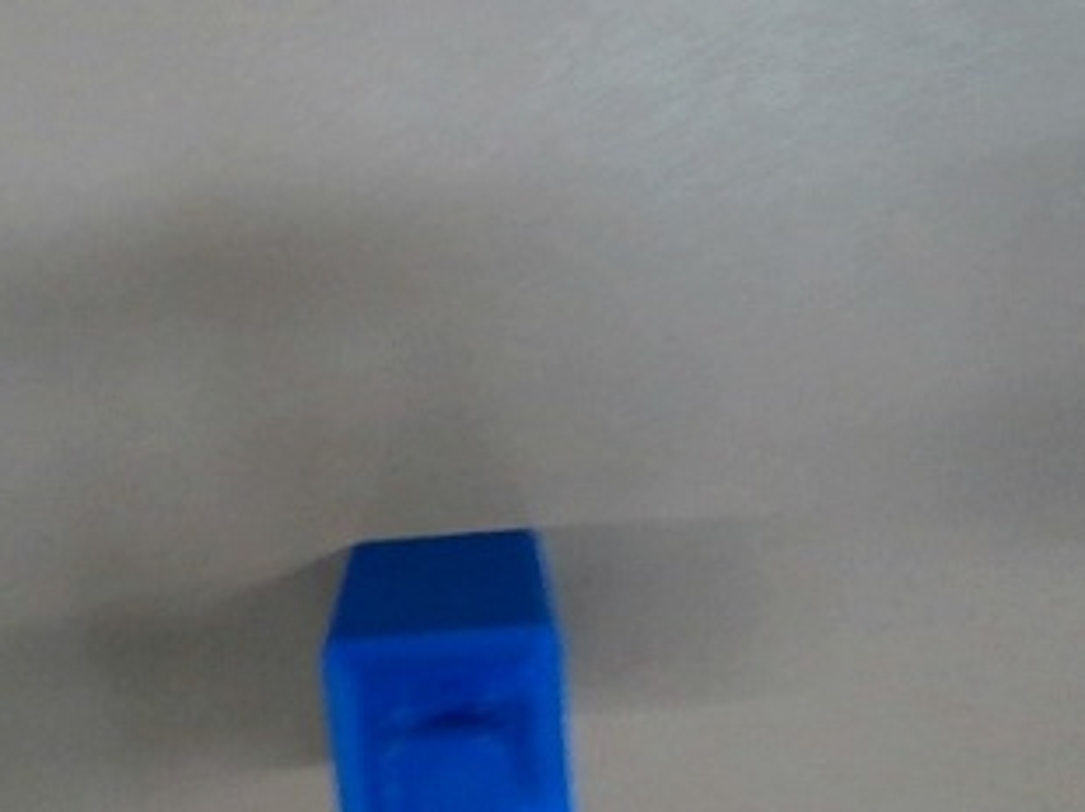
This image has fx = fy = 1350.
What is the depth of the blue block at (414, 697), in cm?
25.9
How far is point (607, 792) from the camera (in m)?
0.337
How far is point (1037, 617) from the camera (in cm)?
32.9
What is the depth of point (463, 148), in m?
0.310
